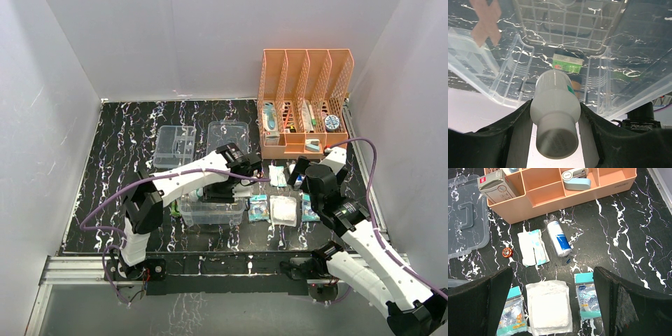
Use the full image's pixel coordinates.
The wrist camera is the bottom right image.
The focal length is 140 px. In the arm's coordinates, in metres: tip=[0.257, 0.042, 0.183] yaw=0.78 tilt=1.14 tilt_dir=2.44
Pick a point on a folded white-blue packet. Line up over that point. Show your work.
Folded white-blue packet: pixel (532, 247)
Where the gripper would land: (568, 279)
Error right in the image ≈ -0.087 m
Error up in the image ≈ 0.077 m
Image right, in the arm's axes = (cos(yaw), sin(yaw)) = (cos(0.78), sin(0.78)) = (0.711, 0.703)
Image up, in the arm's axes = (-sin(yaw), cos(yaw)) = (-0.703, 0.711)
Move = error right × image right + error up × image up = -0.087 × (0.711, 0.703) + 0.077 × (-0.703, 0.711) = (-0.116, -0.006) m
Goal = tip + move = (0.257, 0.042) + (-0.116, -0.006) = (0.141, 0.036) m
Length of the move = √((-0.116)² + (-0.006)²) = 0.116 m
Lined up already (within 0.02 m)? 0.116 ≥ 0.02, so no
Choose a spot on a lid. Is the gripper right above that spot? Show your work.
Lid: pixel (465, 220)
Where the gripper would land: (568, 279)
Error right in the image ≈ -0.291 m
Error up in the image ≈ 0.167 m
Image right, in the arm's axes = (cos(yaw), sin(yaw)) = (cos(0.78), sin(0.78)) = (0.711, 0.703)
Image up, in the arm's axes = (-sin(yaw), cos(yaw)) = (-0.703, 0.711)
Move = error right × image right + error up × image up = -0.291 × (0.711, 0.703) + 0.167 × (-0.703, 0.711) = (-0.324, -0.086) m
Goal = tip + move = (0.257, 0.042) + (-0.324, -0.086) = (-0.067, -0.044) m
Length of the move = √((-0.324)² + (-0.086)²) = 0.335 m
Lined up (within 0.02 m)? 0.335 ≥ 0.02, so no
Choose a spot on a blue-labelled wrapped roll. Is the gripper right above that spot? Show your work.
Blue-labelled wrapped roll: pixel (559, 238)
Where the gripper would land: (568, 279)
Error right in the image ≈ -0.017 m
Error up in the image ≈ 0.088 m
Image right, in the arm's axes = (cos(yaw), sin(yaw)) = (cos(0.78), sin(0.78)) = (0.711, 0.703)
Image up, in the arm's axes = (-sin(yaw), cos(yaw)) = (-0.703, 0.711)
Move = error right × image right + error up × image up = -0.017 × (0.711, 0.703) + 0.088 × (-0.703, 0.711) = (-0.074, 0.051) m
Goal = tip + move = (0.257, 0.042) + (-0.074, 0.051) = (0.183, 0.093) m
Length of the move = √((-0.074)² + 0.051²) = 0.090 m
Lined up (within 0.02 m)? 0.090 ≥ 0.02, so no
